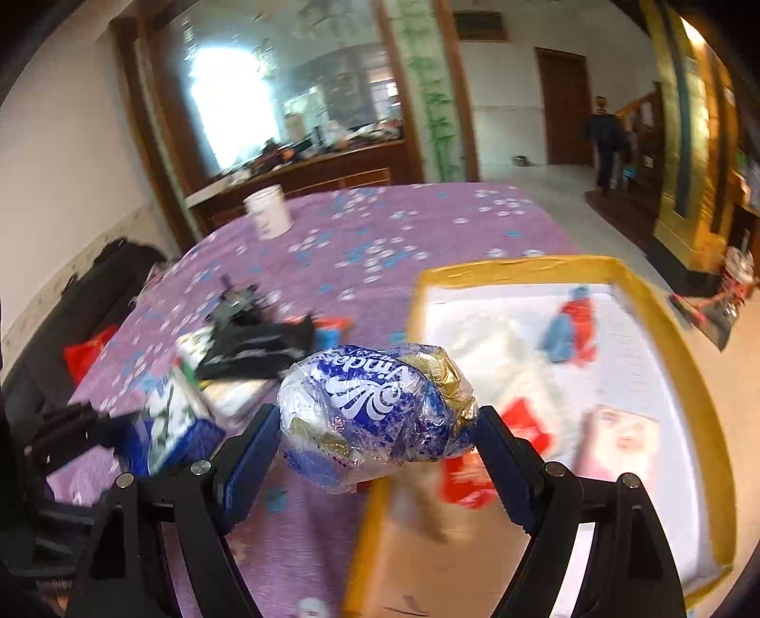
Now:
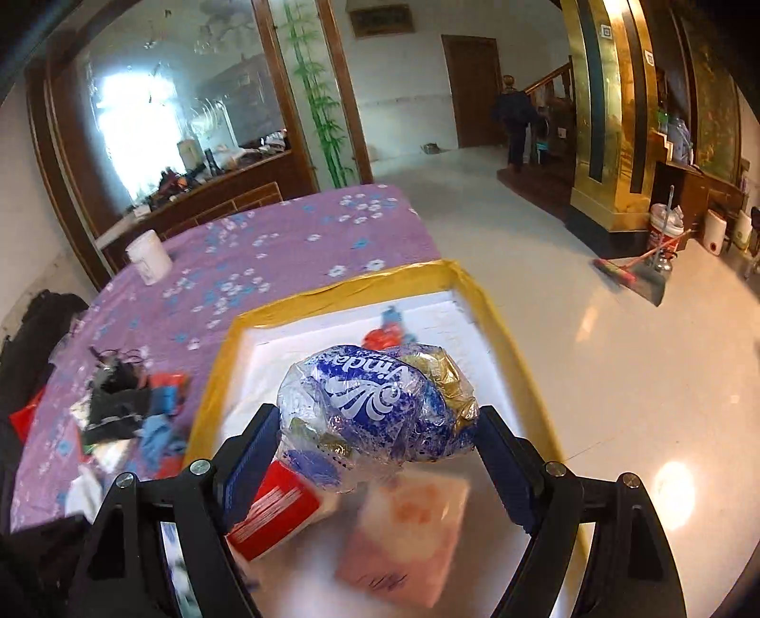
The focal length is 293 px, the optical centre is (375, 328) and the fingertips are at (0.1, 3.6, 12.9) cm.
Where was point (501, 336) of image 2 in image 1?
[669, 331]
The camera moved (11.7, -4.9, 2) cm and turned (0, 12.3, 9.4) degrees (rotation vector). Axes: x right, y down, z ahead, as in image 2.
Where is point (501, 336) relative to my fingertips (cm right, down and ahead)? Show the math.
Match in image 1: (669, 331)
Lens distortion: too large to triangulate
Depth by eye ≈ 18.8 cm
Right of the camera ≈ 8.7 cm
Down from the camera ≈ 0.5 cm
Offset = (right, down, depth) - fingertips = (8.7, 0.5, 18.8) - (0.1, 3.6, 12.9) = (8.6, -3.1, 5.9) cm
Is that point where the fingertips would close? no
